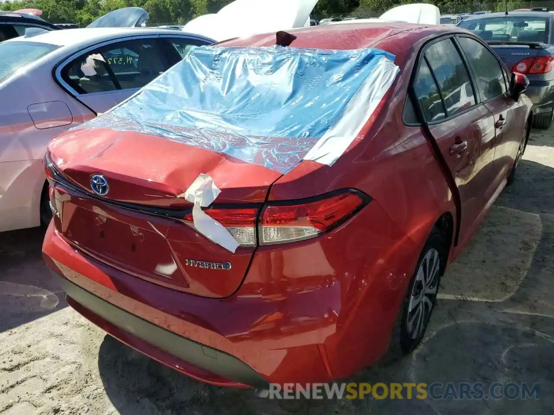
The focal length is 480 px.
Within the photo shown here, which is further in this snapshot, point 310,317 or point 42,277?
point 42,277

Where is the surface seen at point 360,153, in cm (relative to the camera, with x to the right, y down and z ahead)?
(32, -21, 184)

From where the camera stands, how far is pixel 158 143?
1981 mm

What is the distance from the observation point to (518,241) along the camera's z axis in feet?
12.1

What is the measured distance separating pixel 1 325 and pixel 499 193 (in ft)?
11.7

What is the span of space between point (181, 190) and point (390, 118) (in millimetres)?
942

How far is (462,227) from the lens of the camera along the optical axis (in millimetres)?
2742

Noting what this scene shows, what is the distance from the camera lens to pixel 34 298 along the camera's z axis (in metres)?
3.11

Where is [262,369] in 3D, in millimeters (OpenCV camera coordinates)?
(-54, 586, 1730)

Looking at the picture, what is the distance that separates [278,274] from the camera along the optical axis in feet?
5.50

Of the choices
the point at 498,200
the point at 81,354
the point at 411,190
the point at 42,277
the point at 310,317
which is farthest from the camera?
the point at 498,200

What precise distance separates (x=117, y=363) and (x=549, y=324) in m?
2.40

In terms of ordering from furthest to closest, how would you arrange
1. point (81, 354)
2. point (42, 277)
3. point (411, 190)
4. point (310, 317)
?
point (42, 277)
point (81, 354)
point (411, 190)
point (310, 317)

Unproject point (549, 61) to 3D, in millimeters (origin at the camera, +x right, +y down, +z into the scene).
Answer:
(3493, -1870, 6141)

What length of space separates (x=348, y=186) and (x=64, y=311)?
6.94 ft

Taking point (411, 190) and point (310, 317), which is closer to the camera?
point (310, 317)

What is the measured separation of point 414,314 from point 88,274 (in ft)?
5.08

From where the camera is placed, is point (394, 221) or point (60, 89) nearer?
point (394, 221)

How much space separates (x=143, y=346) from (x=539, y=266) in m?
2.75

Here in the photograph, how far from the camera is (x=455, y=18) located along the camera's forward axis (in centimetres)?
1920

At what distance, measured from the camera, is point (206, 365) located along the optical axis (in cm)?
180

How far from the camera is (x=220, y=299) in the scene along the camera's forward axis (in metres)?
1.74

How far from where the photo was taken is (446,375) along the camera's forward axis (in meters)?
2.38
